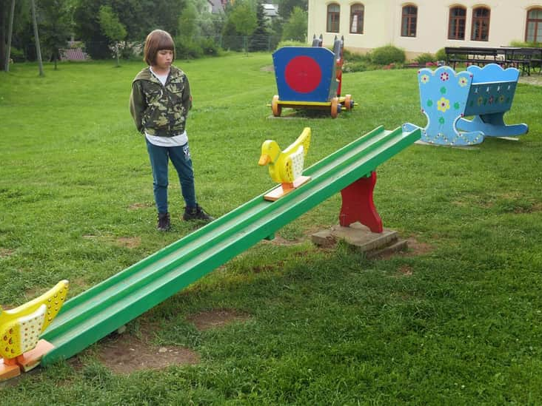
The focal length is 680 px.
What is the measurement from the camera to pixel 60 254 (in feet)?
18.8

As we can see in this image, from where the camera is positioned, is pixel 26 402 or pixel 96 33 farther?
pixel 96 33

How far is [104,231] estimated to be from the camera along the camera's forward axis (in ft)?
20.9

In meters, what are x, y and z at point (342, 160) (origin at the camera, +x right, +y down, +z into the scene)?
(0.63, -0.38, 6.02)

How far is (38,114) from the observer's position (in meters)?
18.4

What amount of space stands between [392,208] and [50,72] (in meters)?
32.2

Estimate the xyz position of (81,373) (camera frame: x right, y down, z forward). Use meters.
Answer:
(-1.04, 0.94, 3.70)

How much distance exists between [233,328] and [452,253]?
2255mm

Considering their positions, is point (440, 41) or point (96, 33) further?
point (96, 33)

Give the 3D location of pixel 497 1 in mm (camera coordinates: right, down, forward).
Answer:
(10209, -9064, 30767)

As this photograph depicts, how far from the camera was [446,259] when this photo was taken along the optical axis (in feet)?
18.0

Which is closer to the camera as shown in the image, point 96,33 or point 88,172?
point 88,172

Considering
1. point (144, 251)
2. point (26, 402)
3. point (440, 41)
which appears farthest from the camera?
point (440, 41)

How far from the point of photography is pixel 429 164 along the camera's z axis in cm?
918

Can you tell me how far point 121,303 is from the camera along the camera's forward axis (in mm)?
4026

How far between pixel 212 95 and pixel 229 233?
59.9ft

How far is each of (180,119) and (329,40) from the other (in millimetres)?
33171

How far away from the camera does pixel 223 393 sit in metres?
3.50

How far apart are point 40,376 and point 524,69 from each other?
23612mm

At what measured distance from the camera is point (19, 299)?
476 centimetres

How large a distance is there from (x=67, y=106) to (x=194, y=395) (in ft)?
62.2

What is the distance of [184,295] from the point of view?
4802 millimetres

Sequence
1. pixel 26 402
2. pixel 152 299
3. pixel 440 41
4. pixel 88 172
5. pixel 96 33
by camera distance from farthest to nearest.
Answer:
pixel 96 33 > pixel 440 41 > pixel 88 172 > pixel 152 299 > pixel 26 402
